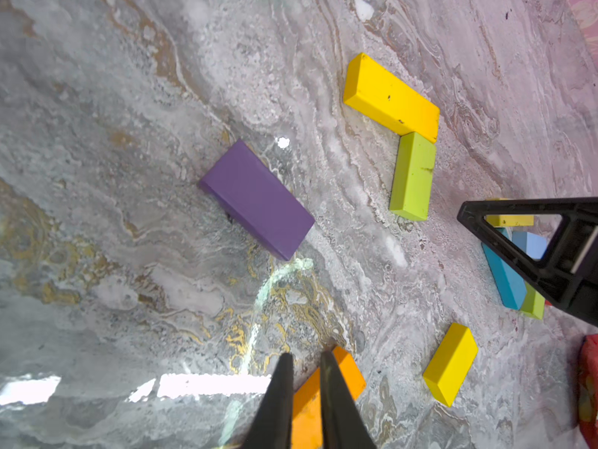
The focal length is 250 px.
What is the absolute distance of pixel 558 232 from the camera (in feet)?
0.559

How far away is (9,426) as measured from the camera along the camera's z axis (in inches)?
3.94

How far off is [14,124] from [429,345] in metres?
0.296

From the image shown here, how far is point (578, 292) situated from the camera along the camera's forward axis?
0.141 metres

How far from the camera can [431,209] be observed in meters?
0.228

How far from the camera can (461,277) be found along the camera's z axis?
9.87 inches

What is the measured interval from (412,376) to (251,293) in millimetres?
164

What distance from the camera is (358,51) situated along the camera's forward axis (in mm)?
185

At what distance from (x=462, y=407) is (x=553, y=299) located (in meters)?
0.165

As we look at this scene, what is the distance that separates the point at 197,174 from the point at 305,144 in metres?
0.070

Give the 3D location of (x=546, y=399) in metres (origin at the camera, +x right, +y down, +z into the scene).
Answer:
(0.358, 0.237, 0.356)

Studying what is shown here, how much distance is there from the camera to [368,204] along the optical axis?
190 millimetres

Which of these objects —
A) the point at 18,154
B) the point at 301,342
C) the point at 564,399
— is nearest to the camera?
the point at 18,154

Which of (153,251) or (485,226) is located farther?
(485,226)

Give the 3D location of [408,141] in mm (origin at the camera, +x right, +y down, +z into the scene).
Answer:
(87, -62, 197)

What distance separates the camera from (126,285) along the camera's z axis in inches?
4.63

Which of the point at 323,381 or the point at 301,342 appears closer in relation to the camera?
the point at 323,381
